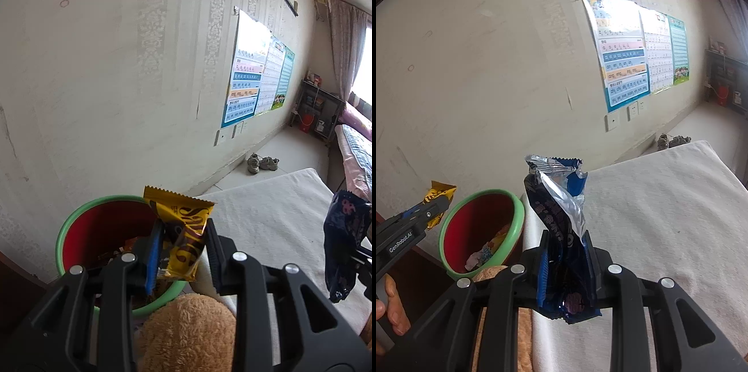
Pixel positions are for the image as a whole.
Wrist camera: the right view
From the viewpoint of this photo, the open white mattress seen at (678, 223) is 0.271 metres away.
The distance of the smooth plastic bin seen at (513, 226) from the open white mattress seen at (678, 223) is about 0.310 metres.
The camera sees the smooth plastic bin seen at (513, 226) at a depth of 0.312 metres.
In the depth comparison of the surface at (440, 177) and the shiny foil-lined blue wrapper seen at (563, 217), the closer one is the shiny foil-lined blue wrapper seen at (563, 217).
